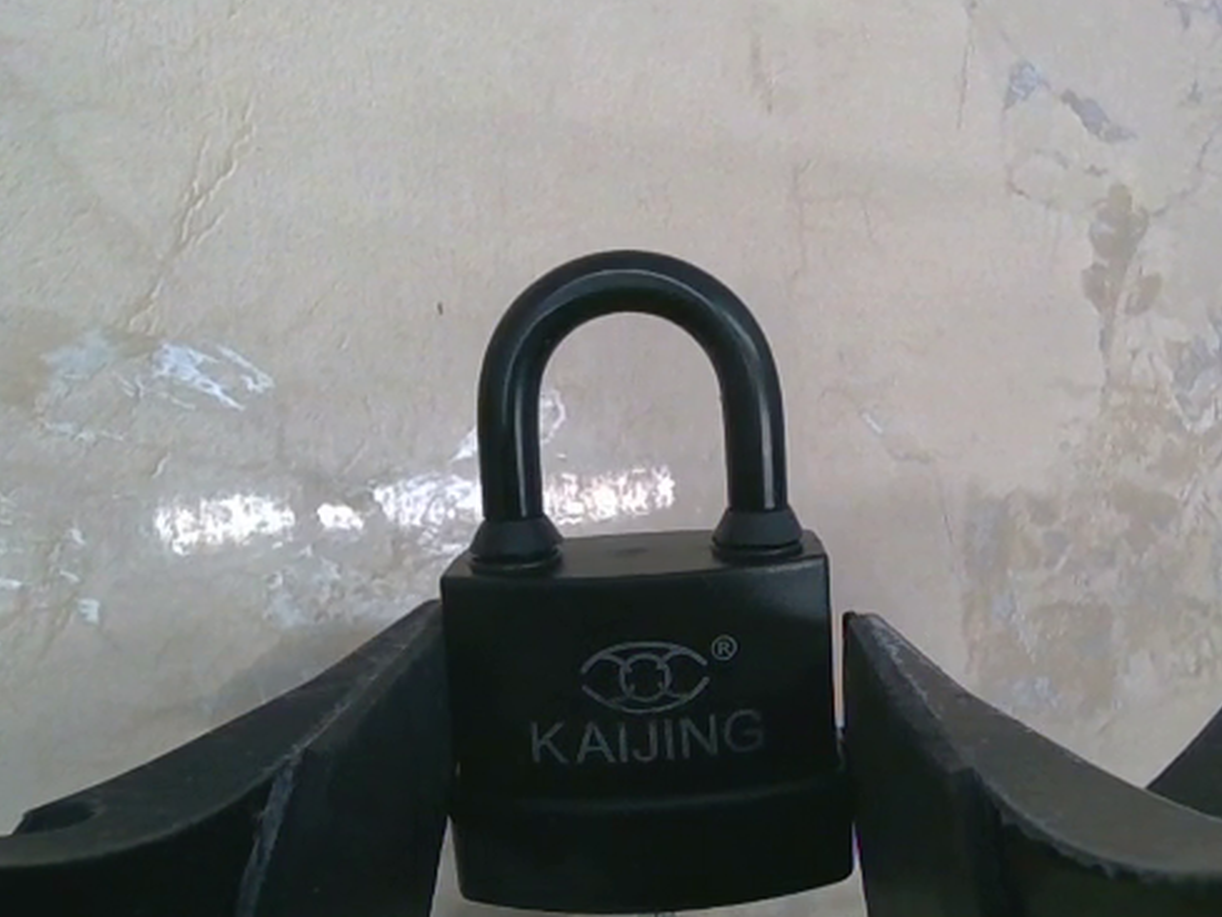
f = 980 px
Please tell me how long the black padlock near 645,700 is.
Options: 5.1 centimeters | 8.7 centimeters
8.7 centimeters
Need depth of the shackle near 628,281 from the camera.
Options: 4.5 centimeters | 12.9 centimeters | 7.6 centimeters | 2.6 centimeters
12.9 centimeters
Across, is the black padlock near 645,700 bigger than 2.3 centimeters?
Options: Yes | No
Yes
